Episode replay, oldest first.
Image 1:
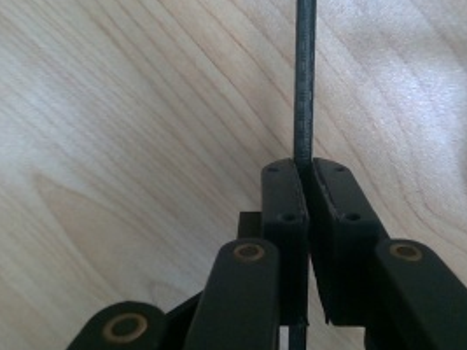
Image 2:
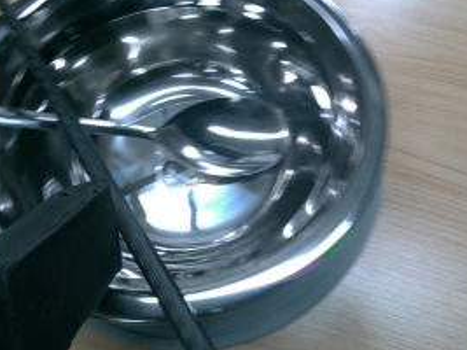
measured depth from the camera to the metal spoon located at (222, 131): 15.3cm
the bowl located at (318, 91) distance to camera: 14.5cm
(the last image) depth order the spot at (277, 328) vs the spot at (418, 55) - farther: the spot at (418, 55)
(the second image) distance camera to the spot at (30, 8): 13.9cm
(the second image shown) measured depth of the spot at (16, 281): 5.9cm
